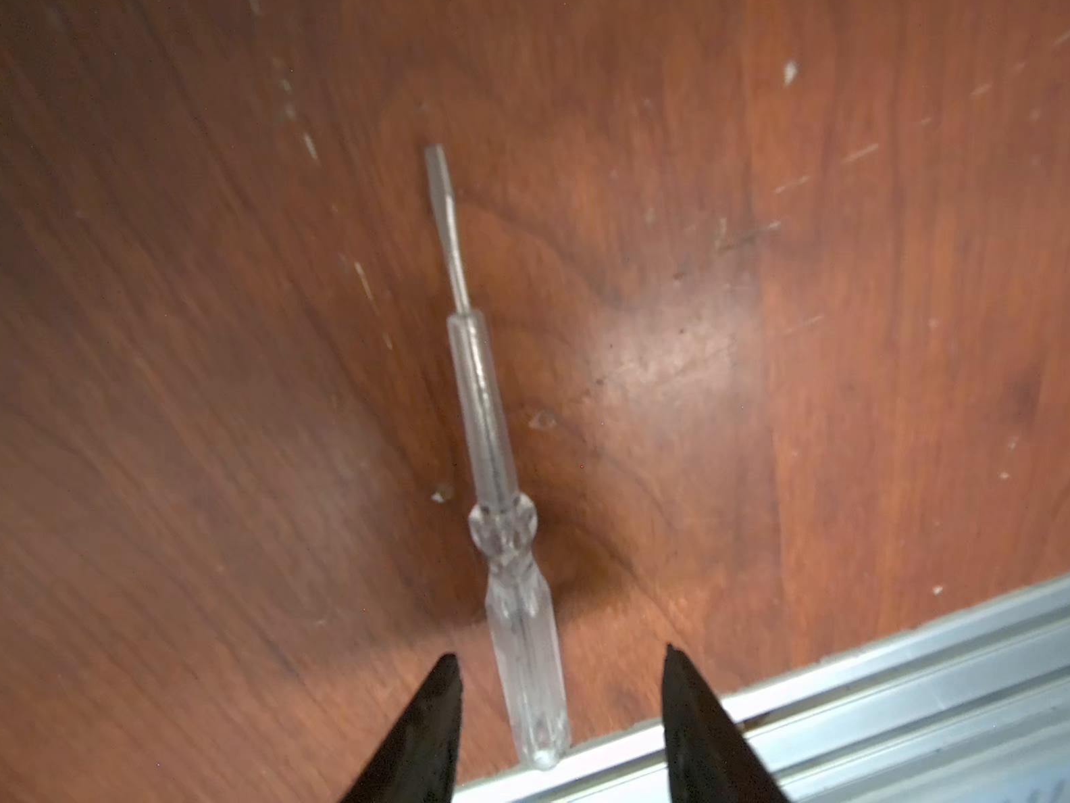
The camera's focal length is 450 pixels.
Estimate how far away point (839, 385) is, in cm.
10.1
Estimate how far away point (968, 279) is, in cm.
9.6
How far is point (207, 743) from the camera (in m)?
0.11
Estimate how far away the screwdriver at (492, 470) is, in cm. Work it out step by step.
Actual span: about 13.7 cm
Edges: (429, 146), (551, 767)
Span in the image = sqrt((551 - 429)^2 + (767 - 146)^2) = 633 px
Depth = focal length * actual span / span in the image = 450 * 13.7 / 633 = 9.7 cm
